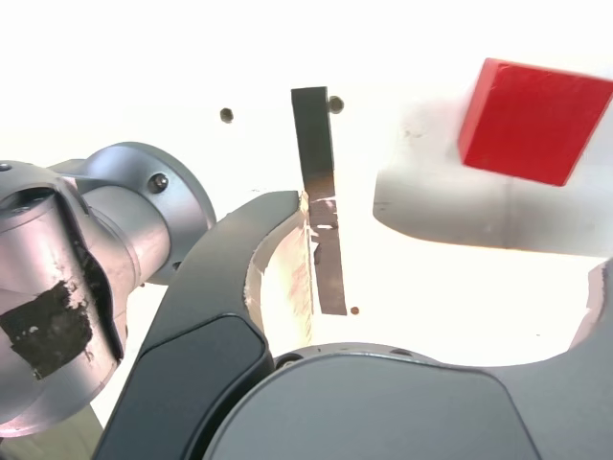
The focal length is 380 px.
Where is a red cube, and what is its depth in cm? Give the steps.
Location: (531, 120)
Opposite edges: (522, 177), (545, 69)
Size in the image = sqrt((545 - 522)^2 + (177 - 69)^2) = 110 px
Actual size ≈ 4.4 cm
Depth = focal length * actual size / size in the image = 380 * 4.4 / 110 = 15.2 cm
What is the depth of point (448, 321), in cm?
24.1
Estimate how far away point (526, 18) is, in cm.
16.1
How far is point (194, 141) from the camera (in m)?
0.233
